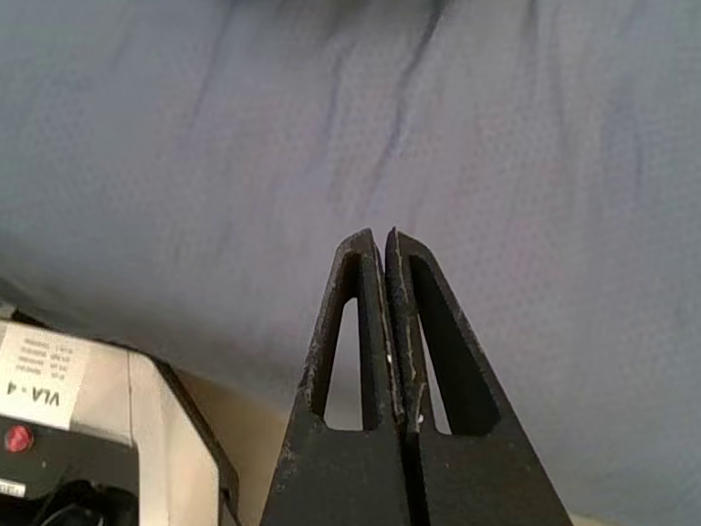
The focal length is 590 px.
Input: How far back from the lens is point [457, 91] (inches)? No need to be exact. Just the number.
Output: 15
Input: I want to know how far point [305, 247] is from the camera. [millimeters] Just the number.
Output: 374
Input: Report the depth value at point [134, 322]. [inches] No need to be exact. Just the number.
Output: 17
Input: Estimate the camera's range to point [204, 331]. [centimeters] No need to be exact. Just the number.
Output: 41
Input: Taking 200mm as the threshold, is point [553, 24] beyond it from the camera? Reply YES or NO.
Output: YES.
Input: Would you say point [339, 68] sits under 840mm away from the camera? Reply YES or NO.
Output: YES.
